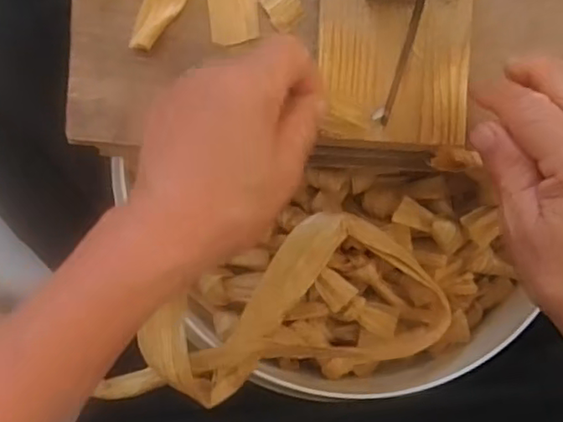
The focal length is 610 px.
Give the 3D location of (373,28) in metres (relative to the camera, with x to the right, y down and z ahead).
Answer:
(0.053, -0.105, 0.354)

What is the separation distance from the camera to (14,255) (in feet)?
1.192

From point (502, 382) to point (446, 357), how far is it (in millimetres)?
66

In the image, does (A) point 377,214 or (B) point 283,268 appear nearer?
(B) point 283,268

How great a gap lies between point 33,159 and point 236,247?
0.187 meters

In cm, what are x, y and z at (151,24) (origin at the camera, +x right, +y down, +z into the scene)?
(-7.4, -10.7, 35.5)

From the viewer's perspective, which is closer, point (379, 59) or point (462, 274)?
point (379, 59)

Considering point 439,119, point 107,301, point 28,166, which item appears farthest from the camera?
point 28,166

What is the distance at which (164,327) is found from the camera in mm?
353

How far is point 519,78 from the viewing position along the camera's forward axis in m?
0.307

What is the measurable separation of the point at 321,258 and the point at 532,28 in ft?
0.629

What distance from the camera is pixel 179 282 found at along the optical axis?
0.869 ft

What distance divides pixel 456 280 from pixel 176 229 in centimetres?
22.5

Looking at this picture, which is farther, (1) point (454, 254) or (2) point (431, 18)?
(1) point (454, 254)

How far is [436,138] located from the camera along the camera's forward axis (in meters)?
0.349

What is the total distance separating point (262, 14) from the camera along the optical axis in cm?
36.8

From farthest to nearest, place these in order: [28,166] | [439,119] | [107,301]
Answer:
[28,166]
[439,119]
[107,301]

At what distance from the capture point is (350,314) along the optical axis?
15.75 inches

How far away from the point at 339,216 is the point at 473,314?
13.0 cm

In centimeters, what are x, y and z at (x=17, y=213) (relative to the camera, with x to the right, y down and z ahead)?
(-16.2, 0.1, 38.0)

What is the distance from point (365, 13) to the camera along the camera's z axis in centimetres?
35.4

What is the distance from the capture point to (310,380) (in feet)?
1.326
